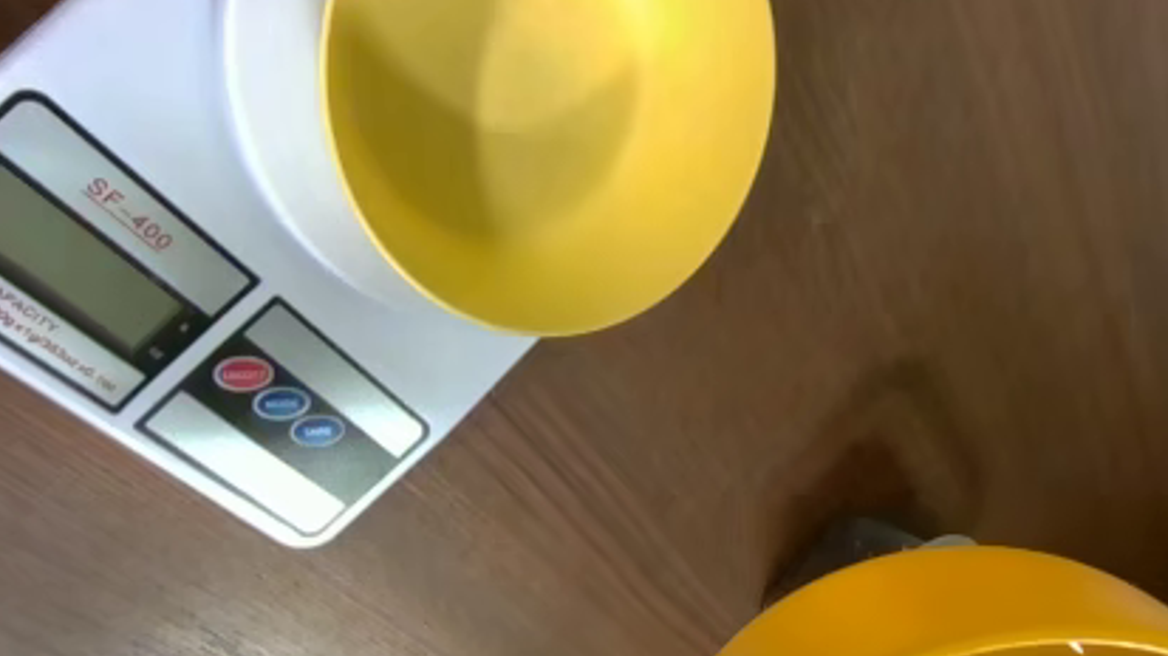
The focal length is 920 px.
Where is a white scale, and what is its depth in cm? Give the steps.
Position in the image: (106, 224)
Edge pixels: (24, 37), (410, 466)
Apparent span = √((410 − 24)² + (466 − 37)²) = 577 px
Actual span ≈ 15.2 cm
Distance = focal length × actual span / apparent span = 920 × 15.2 / 577 = 24.2 cm
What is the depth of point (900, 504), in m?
0.516
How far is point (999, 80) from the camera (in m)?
0.419
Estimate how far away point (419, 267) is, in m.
0.230
